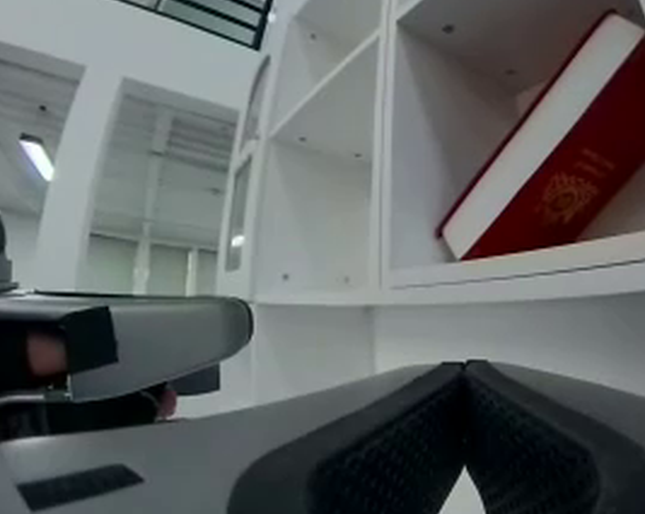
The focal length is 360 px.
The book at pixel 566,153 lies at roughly 0.231 m from the camera.
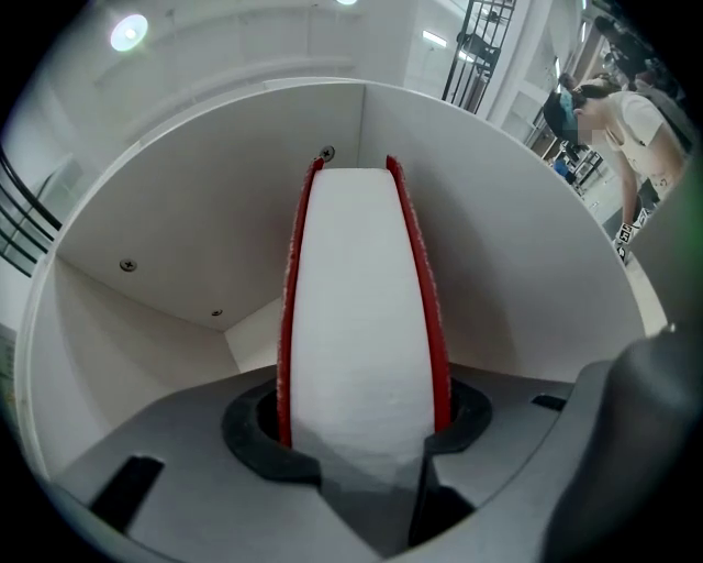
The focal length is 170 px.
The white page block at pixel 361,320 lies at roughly 0.058 m from the camera.
